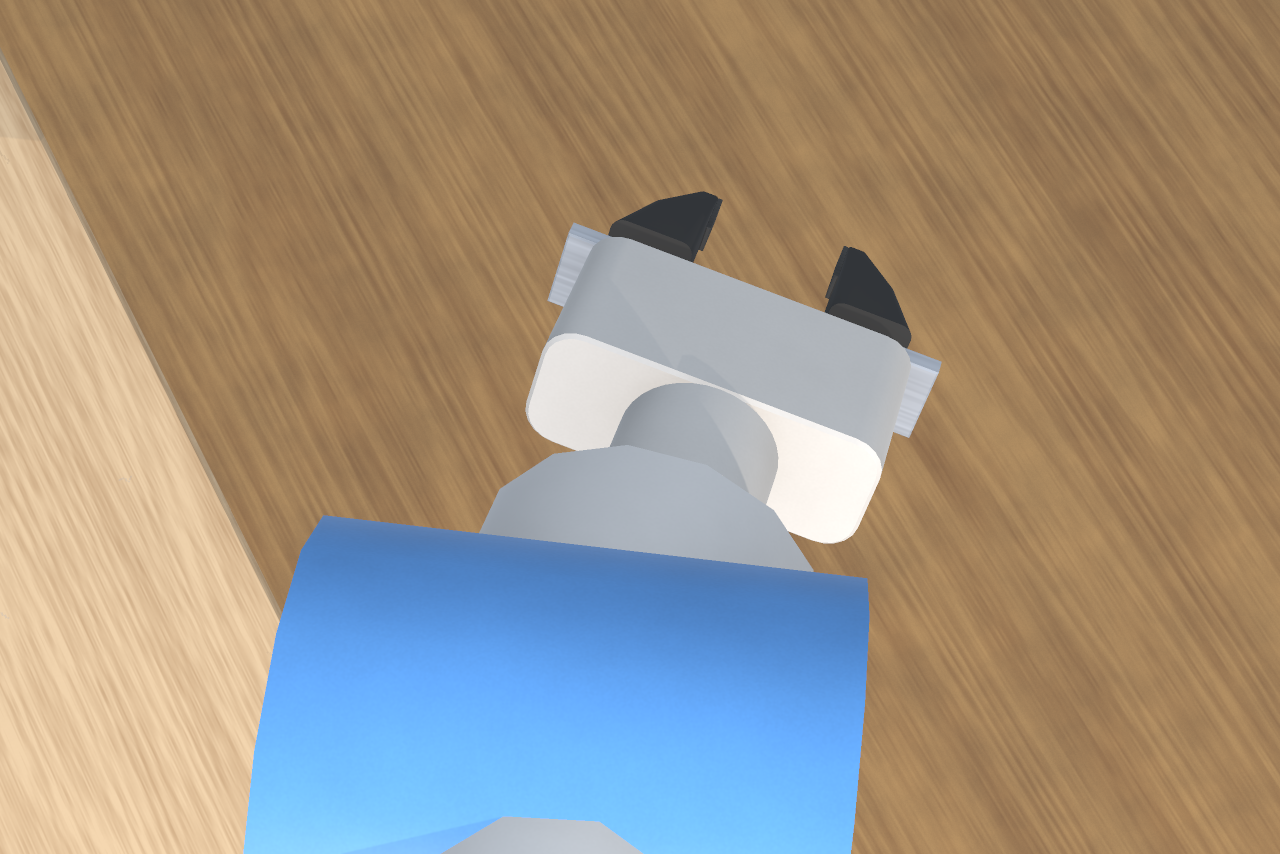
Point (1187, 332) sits 172 centimeters from the camera.
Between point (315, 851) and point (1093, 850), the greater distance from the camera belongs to point (1093, 850).
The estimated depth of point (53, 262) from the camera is 84 centimeters.
